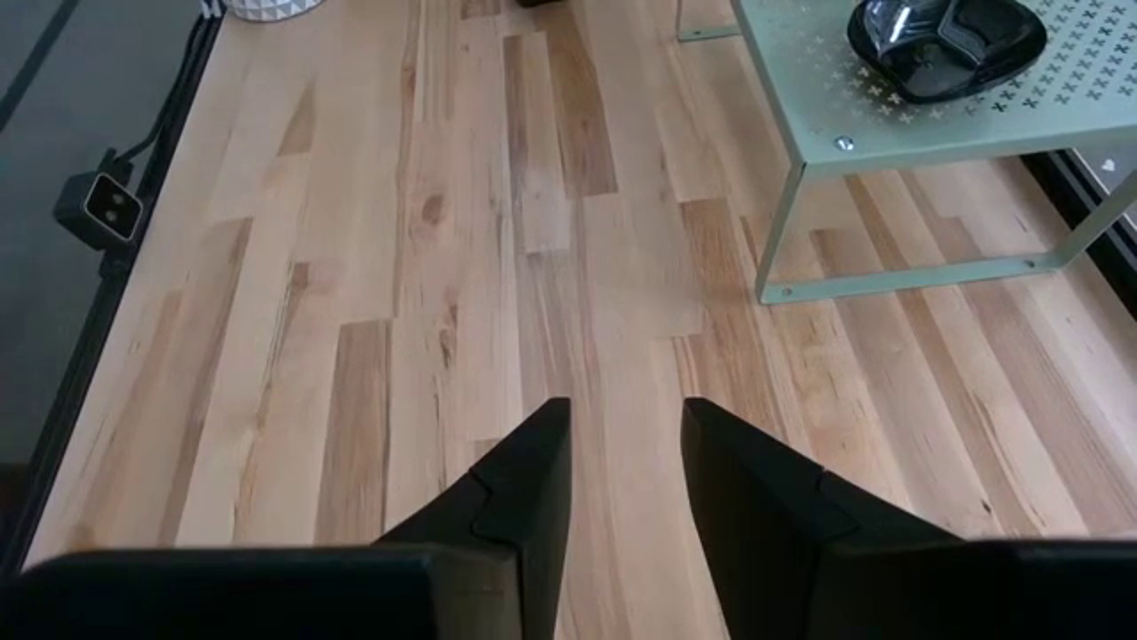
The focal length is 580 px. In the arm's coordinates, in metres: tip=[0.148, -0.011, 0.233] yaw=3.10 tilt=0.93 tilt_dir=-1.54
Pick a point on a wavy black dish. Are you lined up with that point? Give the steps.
Wavy black dish: at (949, 47)
Spot straight below the gripper: (643, 592)
Offset right in the image: about 0.167 m
Offset up in the image: about 0.227 m
Image right, in the arm's axes = (cos(yaw), sin(yaw)) = (cos(3.10), sin(3.10)) = (-0.999, 0.042)
Image up, in the arm's axes = (-sin(yaw), cos(yaw)) = (-0.042, -0.999)
Move = offset right * image right + offset up * image up = 0.167 * (-0.999, 0.042) + 0.227 * (-0.042, -0.999) = (-0.176, -0.220) m
Target = tip + move = (0.148, -0.011) + (-0.176, -0.220) = (-0.028, -0.231) m
Distance to move = sqrt((-0.176)^2 + (-0.220)^2) = 0.282 m
Lined up (within 0.02 m)? 0.282 >= 0.02, so no
